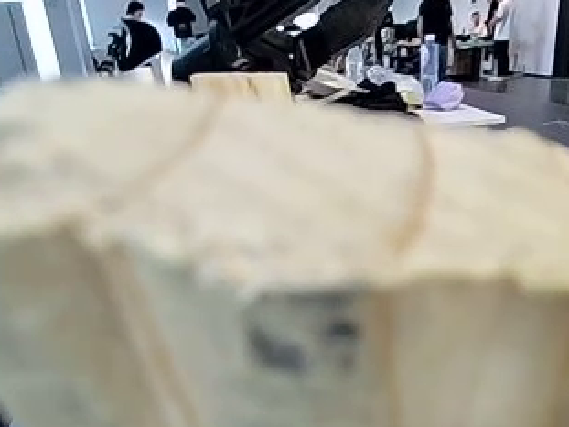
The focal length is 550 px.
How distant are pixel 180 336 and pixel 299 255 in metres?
0.01

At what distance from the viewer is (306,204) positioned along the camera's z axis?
50 millimetres

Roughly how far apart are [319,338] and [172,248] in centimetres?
1.4

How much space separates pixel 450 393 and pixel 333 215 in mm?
20

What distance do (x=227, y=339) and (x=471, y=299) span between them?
0.02 meters

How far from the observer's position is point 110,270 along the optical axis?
0.156 feet

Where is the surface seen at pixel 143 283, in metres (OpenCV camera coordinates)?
(-0.012, 0.006, 0.048)

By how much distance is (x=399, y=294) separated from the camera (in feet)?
0.15

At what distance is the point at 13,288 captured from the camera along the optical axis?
4.9 centimetres

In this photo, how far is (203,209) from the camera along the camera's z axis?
0.05 m

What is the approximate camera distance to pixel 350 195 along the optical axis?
0.166 ft

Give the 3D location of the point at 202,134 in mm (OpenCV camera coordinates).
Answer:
(-8, -7, 55)

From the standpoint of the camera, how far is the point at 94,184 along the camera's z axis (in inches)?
1.95

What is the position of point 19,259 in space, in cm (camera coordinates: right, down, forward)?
(-2.1, 0.4, 4.7)

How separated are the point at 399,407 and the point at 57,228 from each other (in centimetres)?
3.4

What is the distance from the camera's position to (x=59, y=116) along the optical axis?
0.06m

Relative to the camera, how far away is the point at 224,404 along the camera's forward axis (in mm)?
52
